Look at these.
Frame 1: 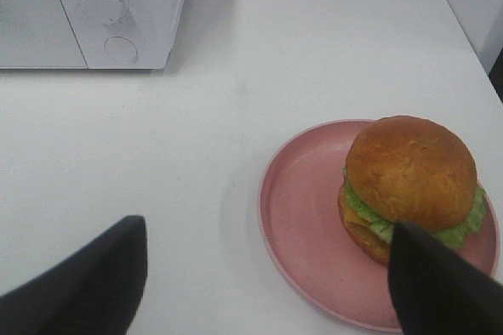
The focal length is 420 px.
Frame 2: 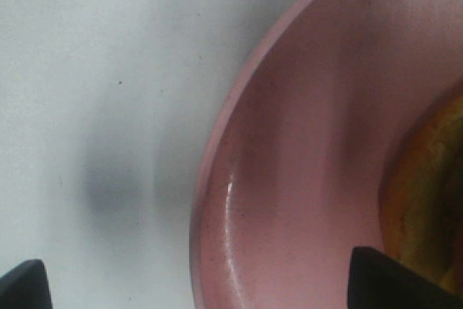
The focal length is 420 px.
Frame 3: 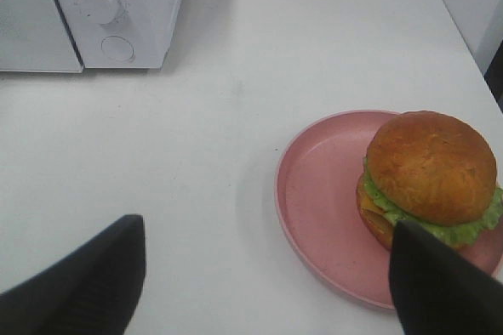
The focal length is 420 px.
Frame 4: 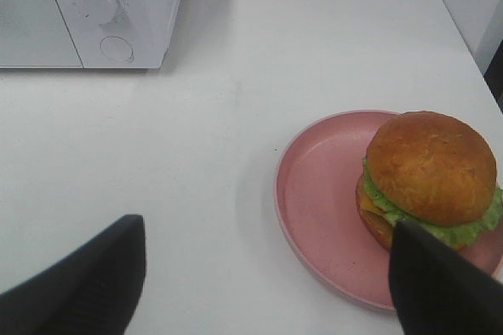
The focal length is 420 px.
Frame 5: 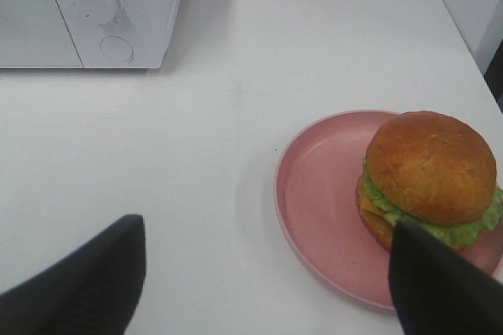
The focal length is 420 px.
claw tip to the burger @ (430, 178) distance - 234 millimeters.
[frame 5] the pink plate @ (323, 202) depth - 403 millimeters.
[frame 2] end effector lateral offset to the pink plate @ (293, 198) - 37 millimeters to the right.
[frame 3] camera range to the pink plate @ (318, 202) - 403 millimeters.
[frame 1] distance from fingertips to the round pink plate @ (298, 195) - 290 millimeters.
